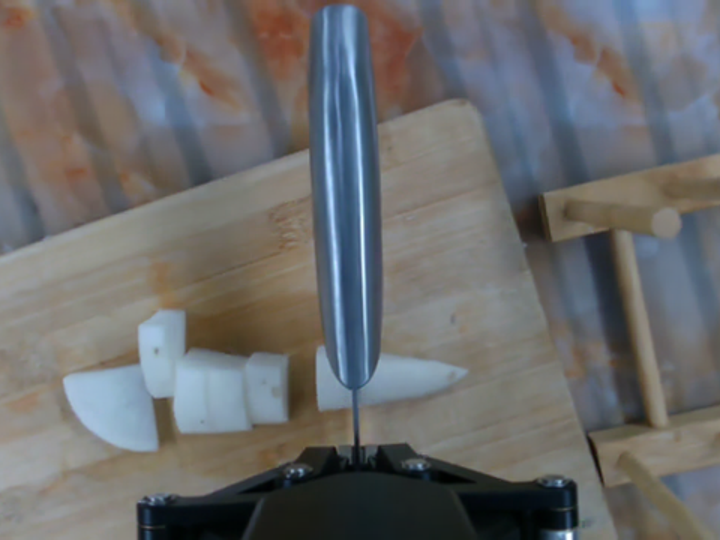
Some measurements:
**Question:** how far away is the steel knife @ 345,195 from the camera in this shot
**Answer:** Roughly 16.5 cm from the viewpoint.

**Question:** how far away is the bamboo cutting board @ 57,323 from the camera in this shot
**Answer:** Roughly 30.3 cm from the viewpoint.

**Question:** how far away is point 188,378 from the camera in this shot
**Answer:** Roughly 27.3 cm from the viewpoint.

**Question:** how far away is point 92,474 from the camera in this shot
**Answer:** Roughly 30.9 cm from the viewpoint.

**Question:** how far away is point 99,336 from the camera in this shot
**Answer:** Roughly 30.3 cm from the viewpoint.

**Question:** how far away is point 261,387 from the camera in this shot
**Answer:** Roughly 27.9 cm from the viewpoint.

